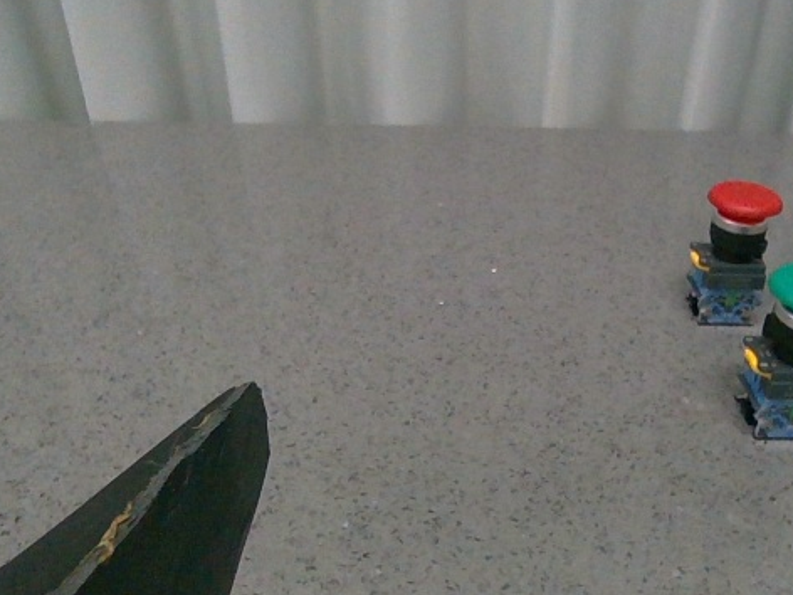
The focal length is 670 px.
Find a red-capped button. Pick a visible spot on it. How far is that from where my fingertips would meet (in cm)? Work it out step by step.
Where the fingertips would meet: pixel (527, 400), depth ≈ 10.2 cm
Red-capped button: pixel (746, 202), depth ≈ 34.8 cm
Forward = object depth - fingertip depth = 34.8 - 10.2 = 24.6 cm
Right of the fingertips ≈ 13.6 cm
Down from the fingertips ≈ -5.1 cm
Distance = √(forward² + right² + down²) = √(24.6² + 13.6² + (-5.1)²) = 28.6 cm
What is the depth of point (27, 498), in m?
0.270
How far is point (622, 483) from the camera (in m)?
0.280
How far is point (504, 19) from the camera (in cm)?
64.5
